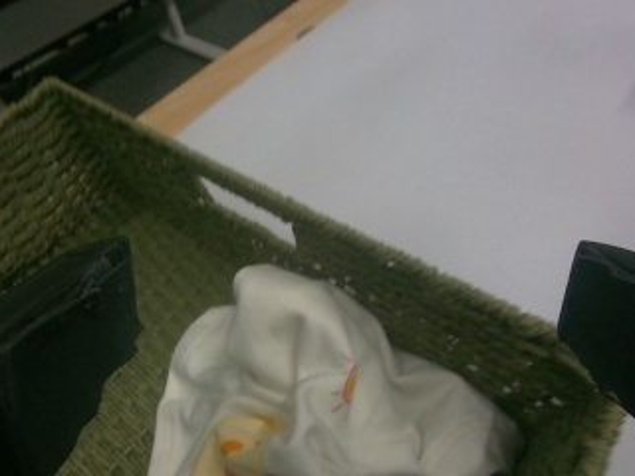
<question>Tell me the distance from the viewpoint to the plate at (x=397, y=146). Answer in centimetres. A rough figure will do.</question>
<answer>Not found</answer>
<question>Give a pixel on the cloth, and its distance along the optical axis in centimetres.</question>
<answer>(x=314, y=397), 18 centimeters</answer>
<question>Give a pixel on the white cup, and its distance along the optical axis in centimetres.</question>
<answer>No white cup in this image</answer>
